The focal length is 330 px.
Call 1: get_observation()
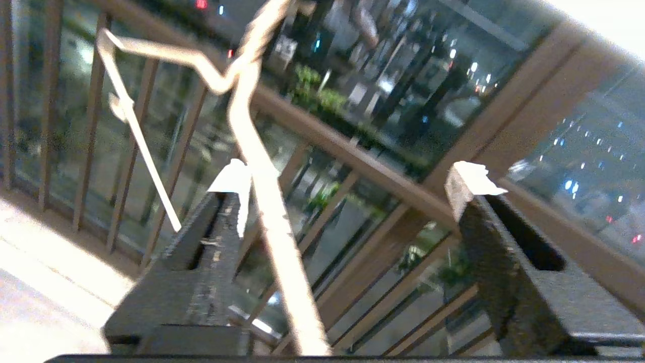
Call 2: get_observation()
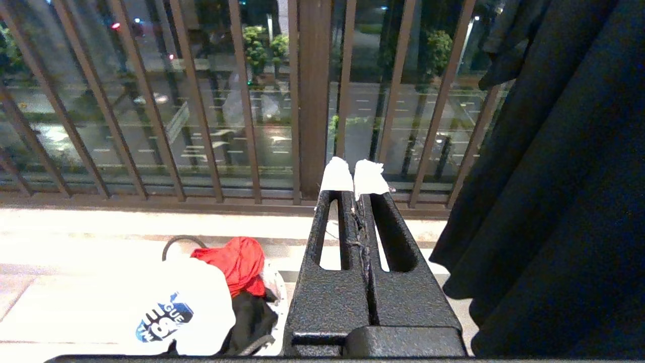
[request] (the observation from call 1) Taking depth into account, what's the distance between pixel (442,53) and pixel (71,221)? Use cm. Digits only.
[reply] 123.9
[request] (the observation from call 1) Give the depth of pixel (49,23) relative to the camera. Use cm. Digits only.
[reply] 74.8
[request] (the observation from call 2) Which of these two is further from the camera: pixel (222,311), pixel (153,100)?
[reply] pixel (153,100)
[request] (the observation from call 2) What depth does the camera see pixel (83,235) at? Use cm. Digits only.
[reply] 111.1
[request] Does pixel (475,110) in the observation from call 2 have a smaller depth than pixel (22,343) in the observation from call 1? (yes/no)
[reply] Yes.
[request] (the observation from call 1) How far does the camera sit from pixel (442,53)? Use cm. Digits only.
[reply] 54.3
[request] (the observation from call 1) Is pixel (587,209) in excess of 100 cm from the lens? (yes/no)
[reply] No.
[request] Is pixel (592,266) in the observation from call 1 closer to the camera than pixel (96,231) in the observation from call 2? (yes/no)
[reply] Yes.
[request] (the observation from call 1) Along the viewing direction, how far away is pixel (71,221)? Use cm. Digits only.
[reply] 109.2
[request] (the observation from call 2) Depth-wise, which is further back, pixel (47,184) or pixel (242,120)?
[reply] pixel (47,184)
